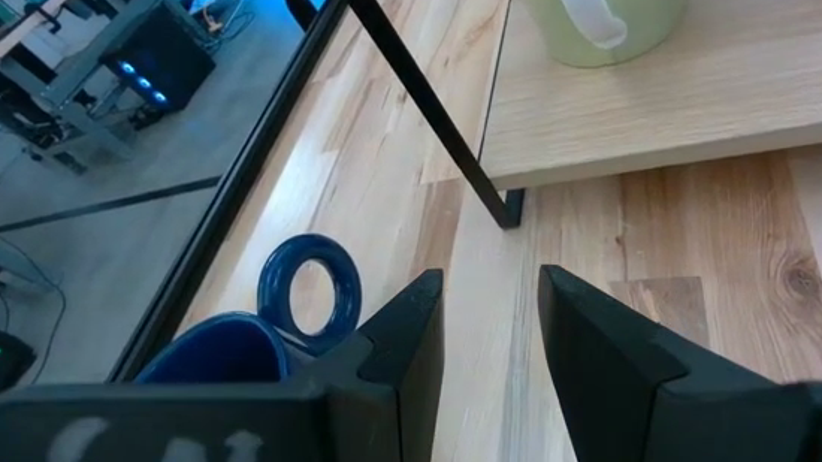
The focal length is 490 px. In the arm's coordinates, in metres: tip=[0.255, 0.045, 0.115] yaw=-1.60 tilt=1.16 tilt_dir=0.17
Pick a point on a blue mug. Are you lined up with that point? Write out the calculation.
Blue mug: pixel (245, 356)
Where the gripper would land if lowered straight down: (604, 454)
Error right in the image: about -0.136 m
Error up in the image: about 0.039 m
Image right, in the arm's axes = (cos(yaw), sin(yaw)) = (cos(-1.60), sin(-1.60)) = (-0.029, -1.000)
Image up, in the arm's axes = (-sin(yaw), cos(yaw)) = (1.000, -0.029)
Move = error right * image right + error up * image up = -0.136 * (-0.029, -1.000) + 0.039 * (1.000, -0.029) = (0.043, 0.135) m
Goal = tip + move = (0.255, 0.045) + (0.043, 0.135) = (0.298, 0.180) m
Distance to move = sqrt(0.043^2 + 0.135^2) = 0.142 m
Lined up (within 0.02 m)? 0.142 >= 0.02, so no
